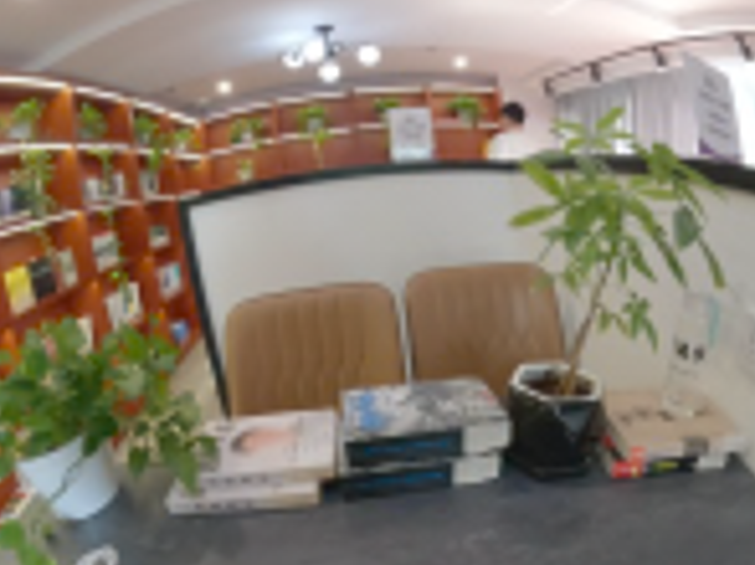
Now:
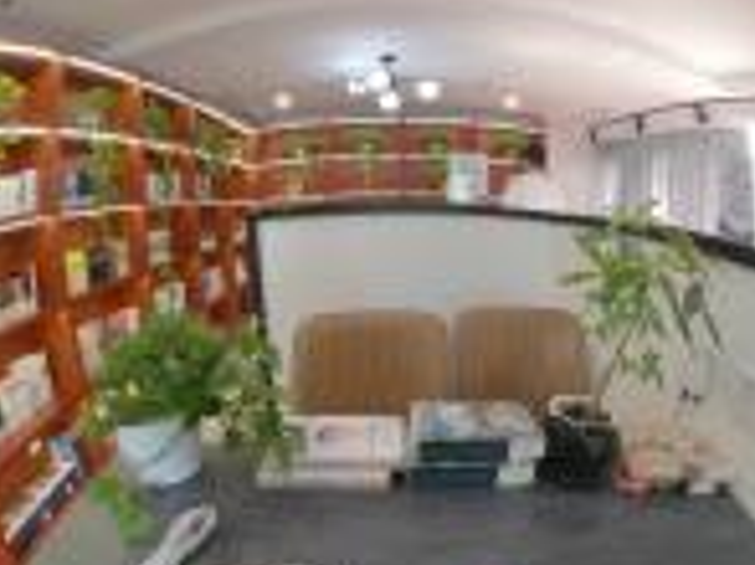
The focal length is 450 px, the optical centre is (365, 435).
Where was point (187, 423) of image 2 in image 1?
[87, 448]
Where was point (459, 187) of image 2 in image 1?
[403, 144]
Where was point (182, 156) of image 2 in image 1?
[122, 156]
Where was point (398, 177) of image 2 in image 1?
[351, 150]
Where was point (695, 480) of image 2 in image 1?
[703, 454]
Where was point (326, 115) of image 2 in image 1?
[271, 96]
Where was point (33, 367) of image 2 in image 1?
out of view
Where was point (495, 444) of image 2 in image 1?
[445, 435]
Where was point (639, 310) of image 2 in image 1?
[614, 246]
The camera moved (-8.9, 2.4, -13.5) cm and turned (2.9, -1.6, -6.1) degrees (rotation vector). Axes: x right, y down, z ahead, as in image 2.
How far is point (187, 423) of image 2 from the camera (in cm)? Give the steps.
Match in image 1: (87, 448)
Lens distortion: too large to triangulate
Depth by eye ≈ 68.1 cm
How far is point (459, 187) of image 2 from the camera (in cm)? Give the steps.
Match in image 1: (403, 144)
Lens distortion: too large to triangulate
Depth by eye ≈ 151.5 cm
